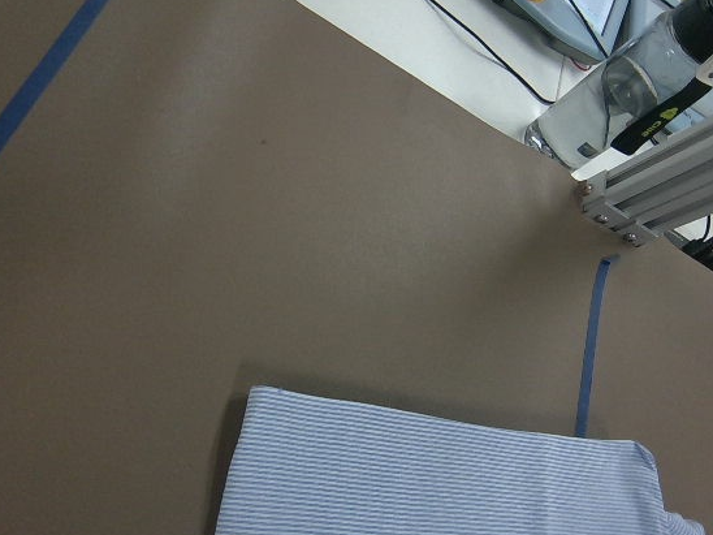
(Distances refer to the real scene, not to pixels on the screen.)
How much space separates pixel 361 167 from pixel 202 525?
0.233 meters

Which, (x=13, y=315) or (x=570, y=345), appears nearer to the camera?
(x=13, y=315)

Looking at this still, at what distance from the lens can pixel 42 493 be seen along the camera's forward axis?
0.267m

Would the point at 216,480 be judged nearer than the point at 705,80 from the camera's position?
Yes

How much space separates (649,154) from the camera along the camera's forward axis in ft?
1.433

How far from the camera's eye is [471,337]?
40.0 cm

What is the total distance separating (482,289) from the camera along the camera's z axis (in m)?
0.416

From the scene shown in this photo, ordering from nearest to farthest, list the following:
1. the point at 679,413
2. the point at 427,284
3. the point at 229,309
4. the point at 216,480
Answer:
the point at 216,480
the point at 229,309
the point at 427,284
the point at 679,413

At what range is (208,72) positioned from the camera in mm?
371

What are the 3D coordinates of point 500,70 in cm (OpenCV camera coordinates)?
(15.7, -21.4, 65.8)

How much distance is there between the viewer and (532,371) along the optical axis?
41.4 cm

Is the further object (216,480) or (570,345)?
(570,345)

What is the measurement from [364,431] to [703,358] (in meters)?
0.327

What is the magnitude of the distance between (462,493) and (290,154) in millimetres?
232

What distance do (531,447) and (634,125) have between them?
299mm

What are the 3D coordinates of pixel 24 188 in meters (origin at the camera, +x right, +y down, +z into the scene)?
(-0.165, -0.040, 0.302)

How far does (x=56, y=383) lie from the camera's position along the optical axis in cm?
28.3

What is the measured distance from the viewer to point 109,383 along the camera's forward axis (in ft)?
0.962

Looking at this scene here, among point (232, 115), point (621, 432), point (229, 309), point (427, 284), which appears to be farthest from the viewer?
point (621, 432)

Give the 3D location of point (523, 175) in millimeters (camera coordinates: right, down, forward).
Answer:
(130, -72, 470)

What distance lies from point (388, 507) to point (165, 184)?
0.715 feet

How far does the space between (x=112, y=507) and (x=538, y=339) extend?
0.943 feet

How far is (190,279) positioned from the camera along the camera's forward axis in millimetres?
327
